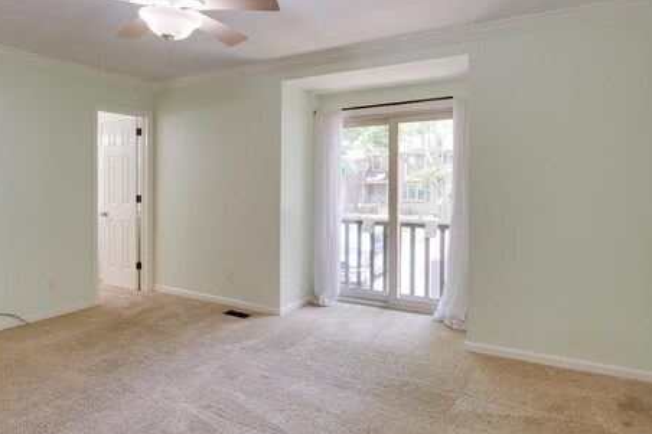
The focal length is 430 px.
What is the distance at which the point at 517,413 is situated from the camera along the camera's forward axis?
2507 mm

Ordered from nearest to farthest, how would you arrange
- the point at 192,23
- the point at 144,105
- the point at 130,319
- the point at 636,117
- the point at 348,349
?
1. the point at 192,23
2. the point at 636,117
3. the point at 348,349
4. the point at 130,319
5. the point at 144,105

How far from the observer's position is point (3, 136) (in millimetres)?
3615

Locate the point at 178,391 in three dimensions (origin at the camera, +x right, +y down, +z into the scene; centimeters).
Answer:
(-92, 107, 270)

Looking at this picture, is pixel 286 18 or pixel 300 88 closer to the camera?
pixel 286 18

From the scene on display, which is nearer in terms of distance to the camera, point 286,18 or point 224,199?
point 286,18

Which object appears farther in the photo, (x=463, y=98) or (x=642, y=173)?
(x=463, y=98)

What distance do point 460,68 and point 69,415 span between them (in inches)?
145

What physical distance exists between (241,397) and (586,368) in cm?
230

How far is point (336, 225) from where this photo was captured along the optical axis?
4.55 meters

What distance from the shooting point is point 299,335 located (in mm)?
3706

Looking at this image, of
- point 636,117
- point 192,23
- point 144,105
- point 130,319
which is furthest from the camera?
point 144,105

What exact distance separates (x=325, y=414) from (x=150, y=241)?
333cm

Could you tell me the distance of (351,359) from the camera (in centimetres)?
323

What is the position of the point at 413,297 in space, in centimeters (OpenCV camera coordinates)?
(89, 81, 448)

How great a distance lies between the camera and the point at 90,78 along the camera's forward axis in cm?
421

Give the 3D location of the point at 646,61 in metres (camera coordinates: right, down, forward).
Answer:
(2.03, -0.99, 2.70)

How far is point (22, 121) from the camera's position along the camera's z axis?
3.73 m

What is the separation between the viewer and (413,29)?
3169mm

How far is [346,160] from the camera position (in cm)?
465

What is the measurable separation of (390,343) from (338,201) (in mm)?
1587

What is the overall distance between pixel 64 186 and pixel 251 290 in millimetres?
2107

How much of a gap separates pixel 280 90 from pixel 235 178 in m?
1.01
